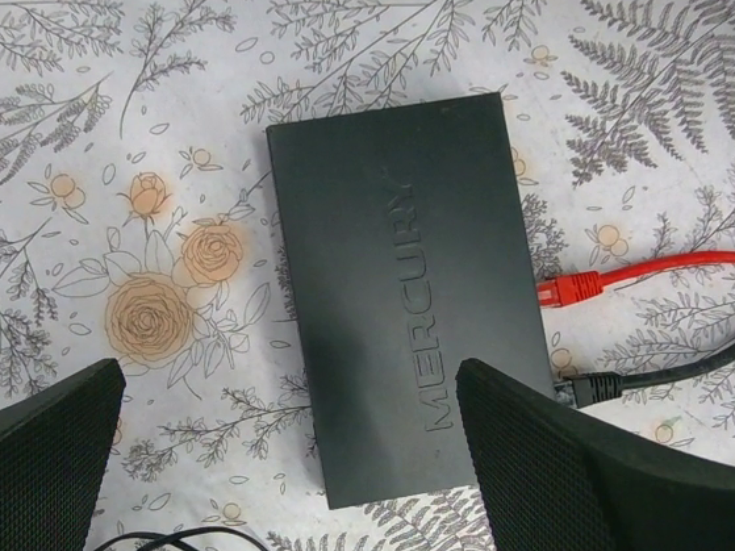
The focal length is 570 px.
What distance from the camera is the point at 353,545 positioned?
24.7cm

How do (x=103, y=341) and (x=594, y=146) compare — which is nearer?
(x=103, y=341)

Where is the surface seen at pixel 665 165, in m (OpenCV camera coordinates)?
(0.138, -0.051, 0.283)

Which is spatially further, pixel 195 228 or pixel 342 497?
pixel 195 228

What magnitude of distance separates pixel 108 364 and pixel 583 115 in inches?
9.44

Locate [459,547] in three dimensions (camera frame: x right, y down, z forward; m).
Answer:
(0.041, 0.122, 0.254)

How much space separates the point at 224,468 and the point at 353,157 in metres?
0.15

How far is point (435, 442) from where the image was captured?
231 millimetres

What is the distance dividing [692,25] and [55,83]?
0.30 meters

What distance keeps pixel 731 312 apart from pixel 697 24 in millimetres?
137

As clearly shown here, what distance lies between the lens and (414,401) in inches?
9.09

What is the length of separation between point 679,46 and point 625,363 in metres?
0.15

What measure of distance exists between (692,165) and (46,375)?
31.2 cm

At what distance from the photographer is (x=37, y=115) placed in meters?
0.24

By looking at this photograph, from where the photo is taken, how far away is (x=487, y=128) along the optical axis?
24.5 centimetres

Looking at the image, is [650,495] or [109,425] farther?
[109,425]

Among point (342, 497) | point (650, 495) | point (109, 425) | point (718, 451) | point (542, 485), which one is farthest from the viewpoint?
point (718, 451)

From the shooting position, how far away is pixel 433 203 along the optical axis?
239 mm

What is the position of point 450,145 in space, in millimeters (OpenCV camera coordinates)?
(33, -54, 242)

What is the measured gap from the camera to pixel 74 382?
0.12m

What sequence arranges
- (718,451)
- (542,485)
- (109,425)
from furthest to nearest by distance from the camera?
(718,451) > (109,425) > (542,485)

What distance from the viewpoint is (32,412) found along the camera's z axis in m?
0.10

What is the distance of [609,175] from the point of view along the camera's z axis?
10.96 inches
